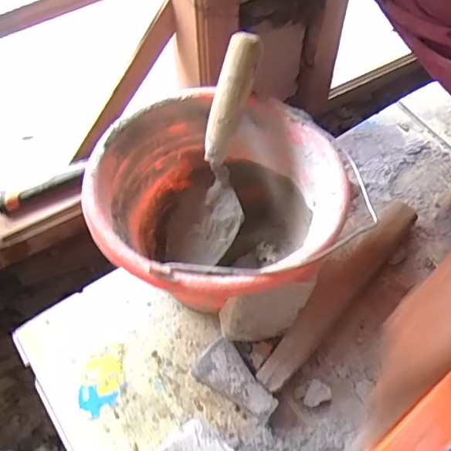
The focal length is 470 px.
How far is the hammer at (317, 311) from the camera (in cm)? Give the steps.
Edge pixels: (398, 202), (242, 409)
True size across the view ≈ 29.2 cm
Size in the image = √((398 − 242)² + (409 − 202)²) = 259 px
Distance = focal length × true size / size in the image = 470 × 29.2 / 259 = 53.0 cm
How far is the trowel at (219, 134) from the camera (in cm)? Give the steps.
Edge pixels: (259, 35), (187, 261)
True size across the view ≈ 25.3 cm
Size in the image = √((259 − 187)² + (261 − 35)²) = 237 px
Distance = focal length × true size / size in the image = 470 × 25.3 / 237 = 50.2 cm
